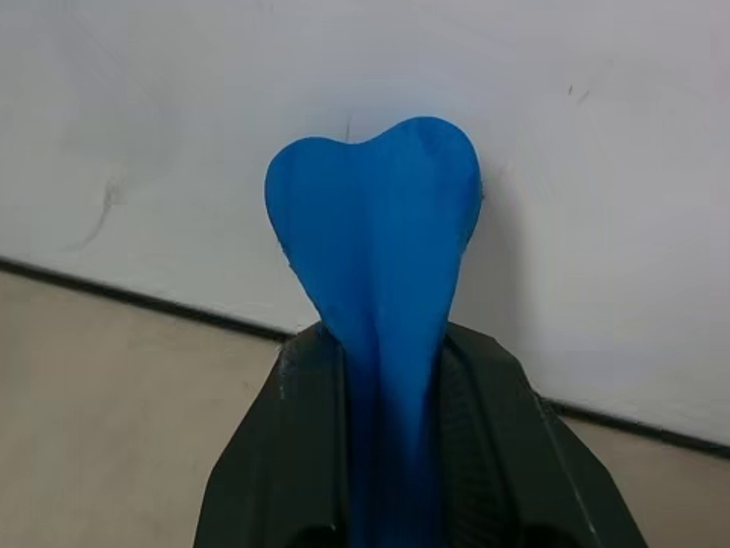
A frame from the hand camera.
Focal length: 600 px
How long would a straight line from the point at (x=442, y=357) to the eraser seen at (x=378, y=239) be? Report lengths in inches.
Close to 0.8 in.
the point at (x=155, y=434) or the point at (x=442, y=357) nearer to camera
The point at (x=442, y=357) is closer to the camera.
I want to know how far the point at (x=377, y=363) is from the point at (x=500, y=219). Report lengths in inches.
It comes to 1.6 in.
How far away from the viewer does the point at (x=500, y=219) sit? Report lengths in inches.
4.3 in from the camera.
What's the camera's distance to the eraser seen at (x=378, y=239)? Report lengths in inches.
Depth: 3.5 in.
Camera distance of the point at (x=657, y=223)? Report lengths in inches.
I'd say 4.2 in.
